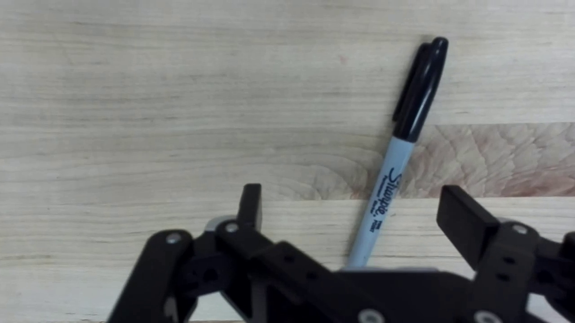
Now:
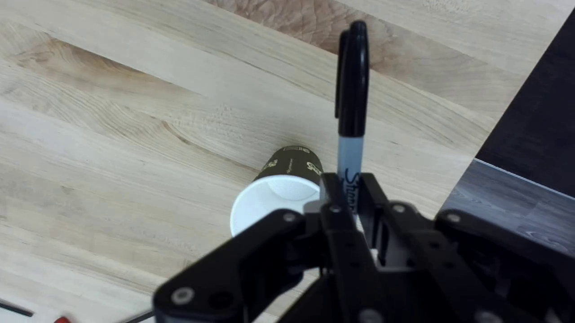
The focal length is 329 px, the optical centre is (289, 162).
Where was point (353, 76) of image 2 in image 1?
moved
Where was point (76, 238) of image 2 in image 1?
out of view
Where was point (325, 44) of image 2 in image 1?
[509, 189]
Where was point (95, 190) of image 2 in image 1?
out of view
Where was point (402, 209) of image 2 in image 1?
on the gripper
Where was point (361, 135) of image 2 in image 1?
moved
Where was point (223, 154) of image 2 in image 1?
out of view
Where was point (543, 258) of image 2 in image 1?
on the gripper
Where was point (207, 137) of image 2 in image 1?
out of view
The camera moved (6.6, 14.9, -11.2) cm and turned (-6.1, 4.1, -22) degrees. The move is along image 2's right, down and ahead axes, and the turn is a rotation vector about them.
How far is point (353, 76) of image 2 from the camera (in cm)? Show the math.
Match in image 1: it moved, so can't triangulate
Estimated depth: about 14.7 cm
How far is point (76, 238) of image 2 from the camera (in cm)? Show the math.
Match in image 1: out of view, so can't triangulate
Estimated depth: about 42.3 cm
